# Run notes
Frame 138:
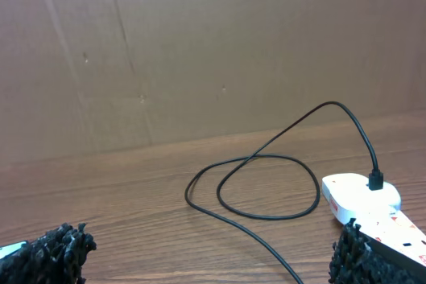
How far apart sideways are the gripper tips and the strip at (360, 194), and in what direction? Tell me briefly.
0.169 m right, roughly.

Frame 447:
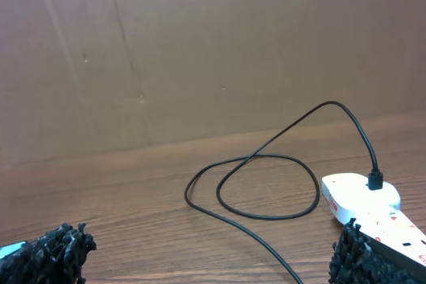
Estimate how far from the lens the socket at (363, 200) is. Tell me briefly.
The depth is 0.288 m.

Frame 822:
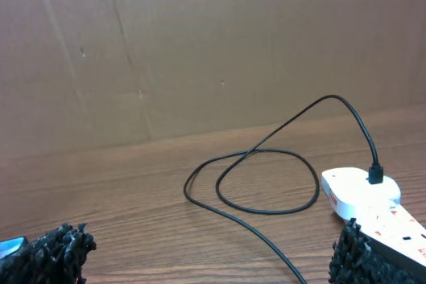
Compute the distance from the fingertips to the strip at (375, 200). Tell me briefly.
I'd put it at 0.257 m.

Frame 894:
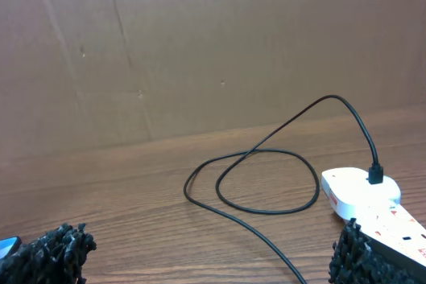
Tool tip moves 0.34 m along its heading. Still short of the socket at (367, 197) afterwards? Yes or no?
no

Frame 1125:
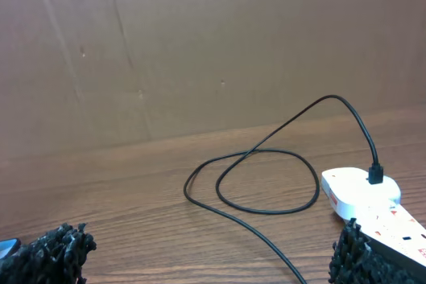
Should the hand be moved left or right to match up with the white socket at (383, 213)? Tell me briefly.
Right.

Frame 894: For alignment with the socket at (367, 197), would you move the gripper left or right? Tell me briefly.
Right for the socket at (367, 197).

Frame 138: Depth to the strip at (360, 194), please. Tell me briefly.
Around 0.297 m.

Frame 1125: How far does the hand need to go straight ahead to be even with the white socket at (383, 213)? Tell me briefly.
I'd say 0.152 m.

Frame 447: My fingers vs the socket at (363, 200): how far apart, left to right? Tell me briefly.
Maybe 0.167 m right.

